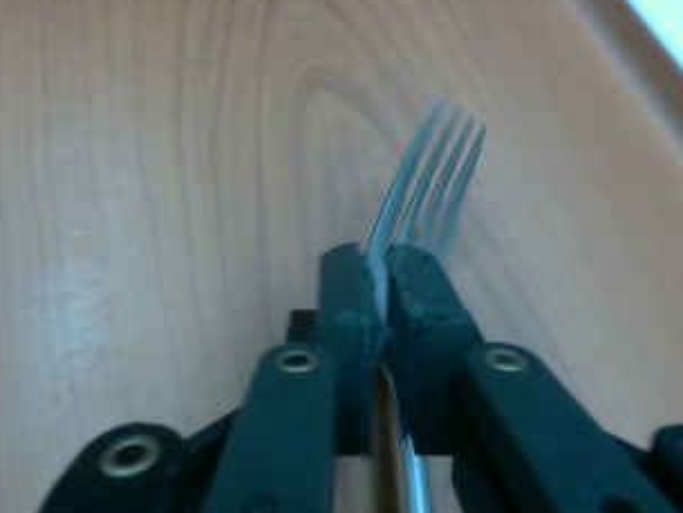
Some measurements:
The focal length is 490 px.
Operator: Is the surface at [556, 57] nearer the camera than the surface at [563, 236] is?
Robot: no
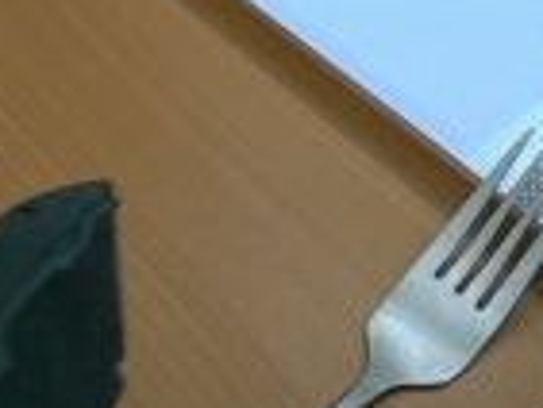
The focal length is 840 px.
Operator: Is the surface at [456, 367] nearer the camera than the surface at [75, 82] is?
Robot: yes
